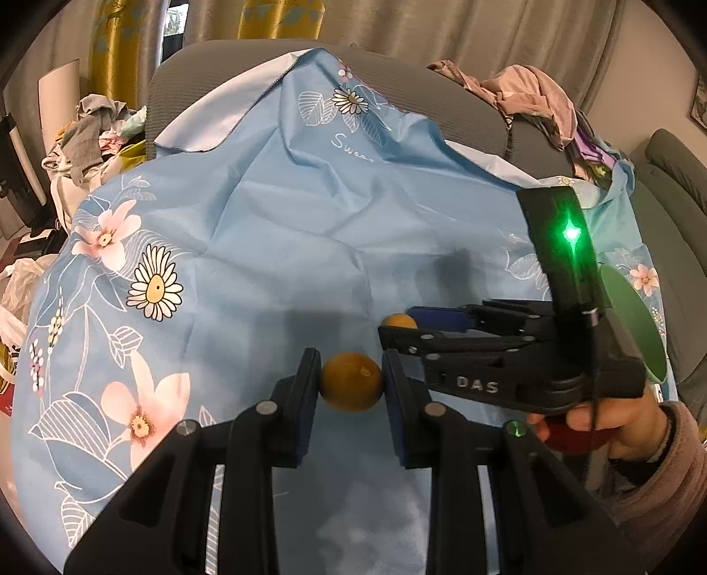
Q: how far away is the blue flowered cloth located at x=274, y=230 from the camera in this shot
A: 8.7 inches
Q: what is distance between the small round yellow-brown fruit located at x=351, y=388 and the blue flowered cloth located at x=274, y=230
A: 6.4 inches
Q: Can the hand, opened 0.5 inches, get around the small round yellow-brown fruit located at x=351, y=388?
A: Nope
Q: The grey sofa located at x=469, y=111 or the small round yellow-brown fruit located at x=351, y=388: which one is nearer the camera?
A: The small round yellow-brown fruit
